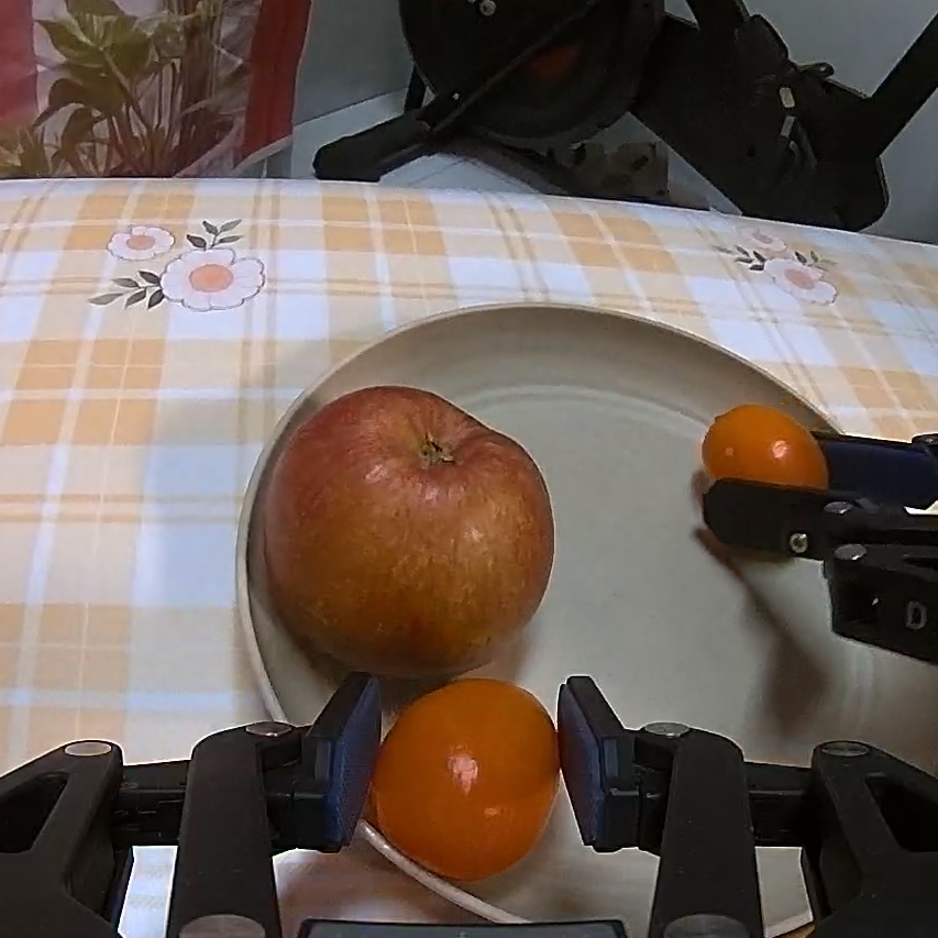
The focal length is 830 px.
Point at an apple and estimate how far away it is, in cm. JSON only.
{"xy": [404, 521], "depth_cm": 16.0}
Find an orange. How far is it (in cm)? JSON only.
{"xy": [465, 780], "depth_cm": 13.9}
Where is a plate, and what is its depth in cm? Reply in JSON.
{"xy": [691, 636], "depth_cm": 21.9}
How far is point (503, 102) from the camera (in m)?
1.239
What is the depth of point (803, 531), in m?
0.195
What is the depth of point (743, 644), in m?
0.220
